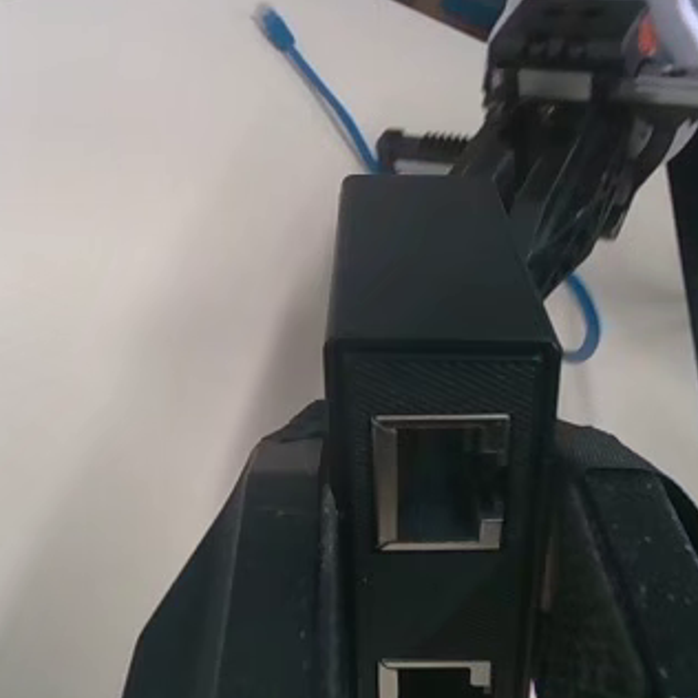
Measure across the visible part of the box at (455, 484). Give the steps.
Real span ≈ 2.0 cm
Opposite edges: (330, 484), (546, 484)
Span in pixels = 546 - 330 = 216 px
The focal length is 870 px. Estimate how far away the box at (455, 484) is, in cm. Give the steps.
Distance from the camera = focal length × real span / span in pixels = 870 × 2.0 / 216 = 8.1 cm
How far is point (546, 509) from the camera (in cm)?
8.0
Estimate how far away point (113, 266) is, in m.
0.312
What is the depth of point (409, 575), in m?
0.081
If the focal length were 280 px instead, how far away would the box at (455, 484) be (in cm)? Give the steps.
Distance from the camera = focal length × real span / span in pixels = 280 × 2.0 / 216 = 2.6 cm
